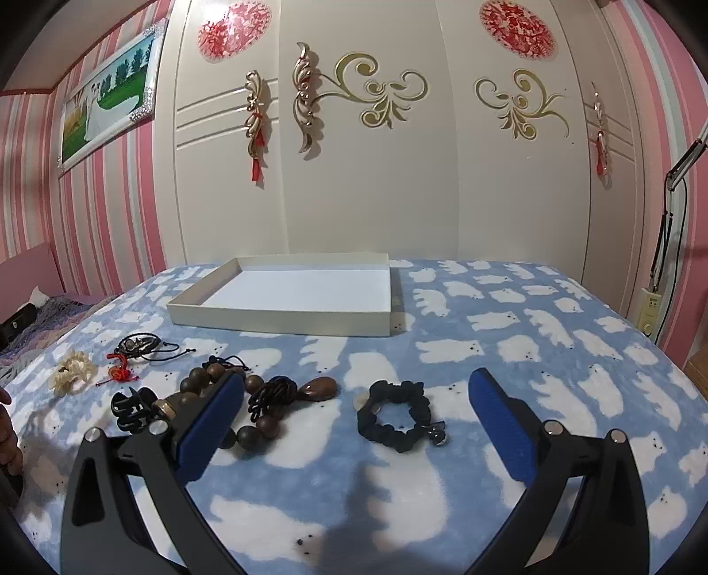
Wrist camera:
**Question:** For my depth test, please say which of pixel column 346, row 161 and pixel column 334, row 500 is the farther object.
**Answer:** pixel column 346, row 161

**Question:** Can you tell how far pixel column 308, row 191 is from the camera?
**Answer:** 0.573 meters

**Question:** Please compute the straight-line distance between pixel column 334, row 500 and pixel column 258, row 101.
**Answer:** 0.711 meters

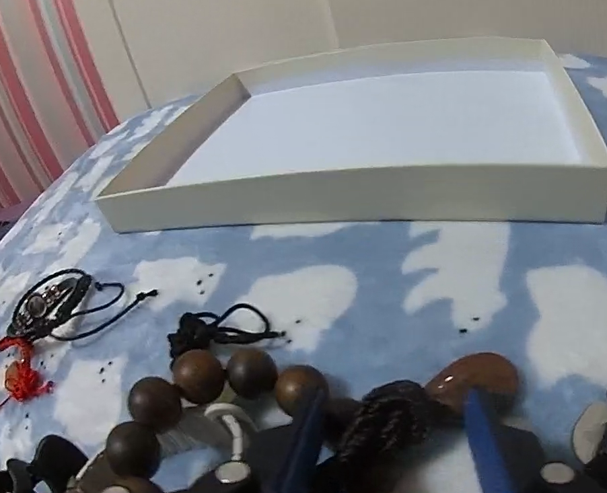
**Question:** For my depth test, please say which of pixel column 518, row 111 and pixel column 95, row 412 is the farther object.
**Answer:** pixel column 518, row 111

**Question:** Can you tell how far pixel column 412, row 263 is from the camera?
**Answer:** 0.183 meters

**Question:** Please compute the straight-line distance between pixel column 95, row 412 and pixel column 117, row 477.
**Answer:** 0.080 meters

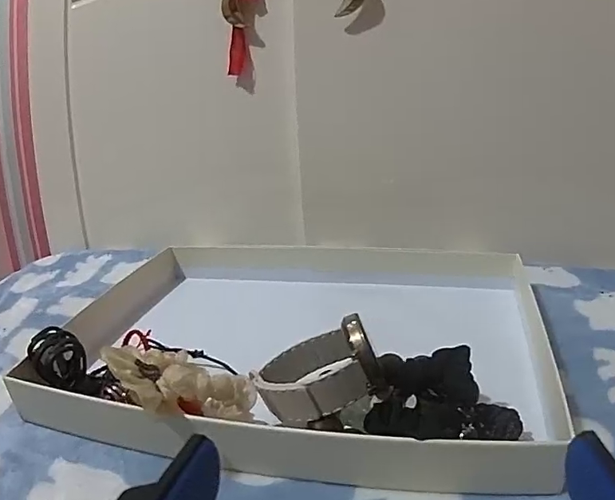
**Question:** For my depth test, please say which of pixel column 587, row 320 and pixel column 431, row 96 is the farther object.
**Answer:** pixel column 431, row 96

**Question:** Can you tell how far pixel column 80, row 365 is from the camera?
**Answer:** 0.283 meters

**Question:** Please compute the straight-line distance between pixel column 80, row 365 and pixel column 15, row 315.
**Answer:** 0.217 meters

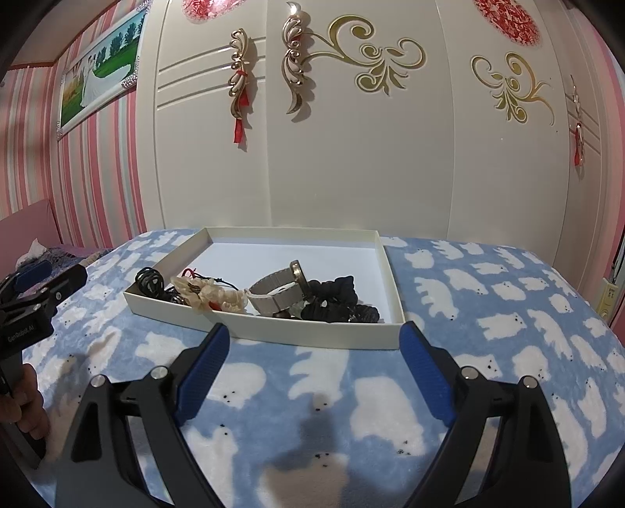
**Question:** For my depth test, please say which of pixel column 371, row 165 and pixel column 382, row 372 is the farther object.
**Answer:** pixel column 371, row 165

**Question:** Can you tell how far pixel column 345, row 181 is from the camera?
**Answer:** 0.467 meters

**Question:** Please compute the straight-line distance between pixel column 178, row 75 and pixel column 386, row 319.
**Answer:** 0.678 meters

